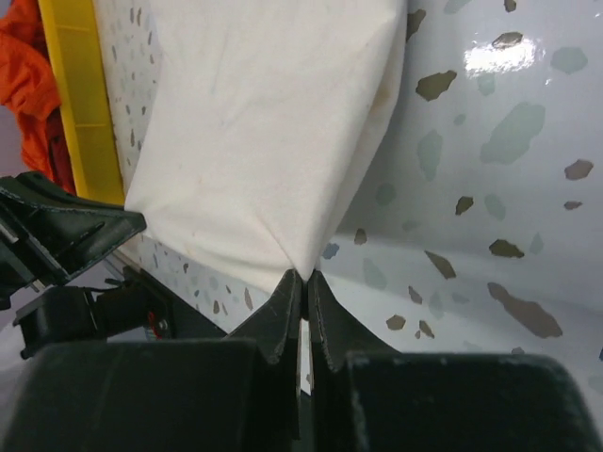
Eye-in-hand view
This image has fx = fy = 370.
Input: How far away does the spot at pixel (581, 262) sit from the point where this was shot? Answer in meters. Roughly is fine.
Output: Looks like 0.13 m.
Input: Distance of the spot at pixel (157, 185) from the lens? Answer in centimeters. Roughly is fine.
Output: Somewhere near 30 cm.
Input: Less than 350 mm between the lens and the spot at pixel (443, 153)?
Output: yes
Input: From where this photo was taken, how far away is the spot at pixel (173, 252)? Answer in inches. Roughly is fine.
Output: Roughly 18 in.
